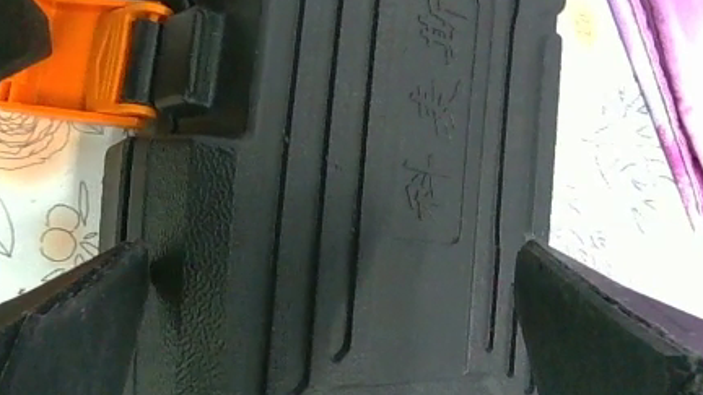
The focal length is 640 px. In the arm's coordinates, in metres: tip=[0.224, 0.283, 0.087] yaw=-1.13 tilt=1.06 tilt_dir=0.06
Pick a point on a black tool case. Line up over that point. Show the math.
Black tool case: pixel (336, 190)
Going straight down, the gripper lands at: (317, 256)
Gap right in the image ≈ 0.005 m
Gap up in the image ≈ 0.016 m
Image right, in the arm's axes = (cos(yaw), sin(yaw)) = (cos(-1.13), sin(-1.13)) = (0.427, -0.904)
Image up, in the arm's axes = (-sin(yaw), cos(yaw)) = (0.904, 0.427)
Move = gap right × image right + gap up × image up = 0.005 × (0.427, -0.904) + 0.016 × (0.904, 0.427) = (0.017, 0.002) m
Target = tip + move = (0.224, 0.283) + (0.017, 0.002) = (0.241, 0.285) m
Distance to move = √(0.017² + 0.002²) = 0.017 m
Lined up already (within 0.02 m)? 0.017 < 0.02, so yes
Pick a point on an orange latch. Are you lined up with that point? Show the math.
Orange latch: pixel (75, 85)
Going straight down, the gripper lands at: (317, 256)
Gap right in the image ≈ -0.047 m
Gap up in the image ≈ 0.045 m
Image right, in the arm's axes = (cos(yaw), sin(yaw)) = (cos(-1.13), sin(-1.13)) = (0.427, -0.904)
Image up, in the arm's axes = (-sin(yaw), cos(yaw)) = (0.904, 0.427)
Move = gap right × image right + gap up × image up = -0.047 × (0.427, -0.904) + 0.045 × (0.904, 0.427) = (0.021, 0.062) m
Target = tip + move = (0.224, 0.283) + (0.021, 0.062) = (0.245, 0.345) m
Distance to move = √(0.021² + 0.062²) = 0.065 m
Lined up (within 0.02 m)? 0.065 ≥ 0.02, so no
